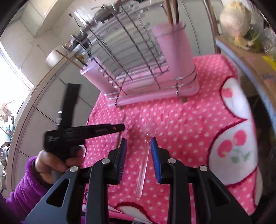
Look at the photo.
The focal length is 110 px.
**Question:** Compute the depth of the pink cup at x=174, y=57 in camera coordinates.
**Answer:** 6.3 in

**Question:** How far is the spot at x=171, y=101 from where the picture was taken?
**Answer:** 10.0 in

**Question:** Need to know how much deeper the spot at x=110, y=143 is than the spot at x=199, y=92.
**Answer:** 2.1 in

